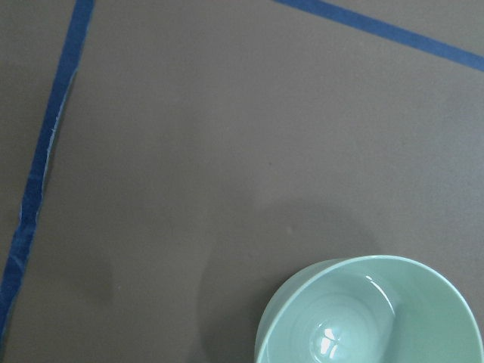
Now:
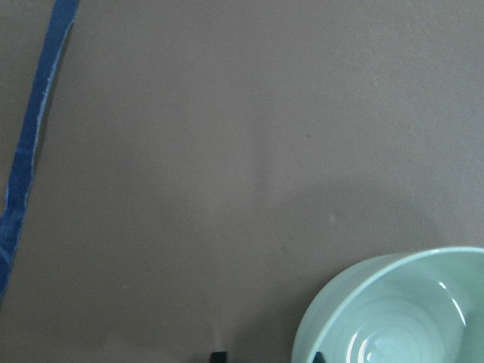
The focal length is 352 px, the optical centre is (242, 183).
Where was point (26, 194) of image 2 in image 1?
[37, 213]
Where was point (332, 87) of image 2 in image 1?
[289, 124]
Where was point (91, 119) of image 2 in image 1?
[91, 151]
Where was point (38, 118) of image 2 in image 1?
[48, 149]
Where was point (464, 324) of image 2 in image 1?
[394, 314]
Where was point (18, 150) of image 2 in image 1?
[30, 176]
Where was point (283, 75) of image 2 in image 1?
[250, 114]
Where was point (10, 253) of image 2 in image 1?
[23, 261]
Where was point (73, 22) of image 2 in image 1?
[77, 70]
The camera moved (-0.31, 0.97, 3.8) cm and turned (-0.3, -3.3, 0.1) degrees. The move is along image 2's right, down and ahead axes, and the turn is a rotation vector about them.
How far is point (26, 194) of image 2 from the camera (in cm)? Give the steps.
Match in image 1: (37, 213)
Lens distortion: small
With the camera's turn undone = (37, 213) rotated by (0.3, 3.3, -0.1) degrees = (63, 211)
Disparity in x = 63 − 26 = 37 px
Pixels from centre = 63 − 242 = -179 px
Depth = (focal length × move right − pixels from centre × move ahead) ÷ disparity = (352 × (-0.31) − (-179) × 3.8) ÷ 37 = (-109.12 − (-680.2)) ÷ 37 = 571.08 ÷ 37 = 15.4 cm
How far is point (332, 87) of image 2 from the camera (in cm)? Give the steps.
Match in image 1: (289, 124)
Lens distortion: small
With the camera's turn undone = (289, 124) rotated by (0.3, 3.3, -0.1) degrees = (310, 121)
Disparity in y = 121 − 87 = 34 px
Pixels from centre = 121 − 183 = -62 px
Depth = (focal length × move down − pixels from centre × move ahead) ÷ disparity = (352 × 0.97 − (-62) × 3.8) ÷ 34 = (341.44 − (-235.6)) ÷ 34 = 577.04 ÷ 34 = 17.0 cm
